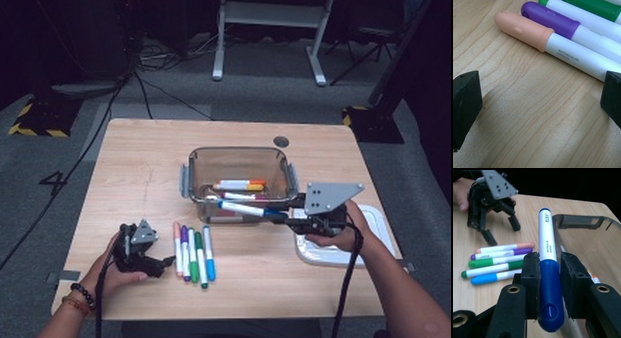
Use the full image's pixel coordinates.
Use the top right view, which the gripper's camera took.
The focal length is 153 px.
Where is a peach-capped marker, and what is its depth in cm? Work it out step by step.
Location: (522, 29)
Edges: (581, 68), (590, 49)
Span in pixels = sqrt((590 - 581)**2 + (68 - 49)**2) = 21 px
Real span ~ 1.4 cm
Depth = focal length * real span / span in pixels = 153 * 1.4 / 21 = 10.2 cm
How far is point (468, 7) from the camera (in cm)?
13.7
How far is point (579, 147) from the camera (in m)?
0.09
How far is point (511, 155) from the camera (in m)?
0.09
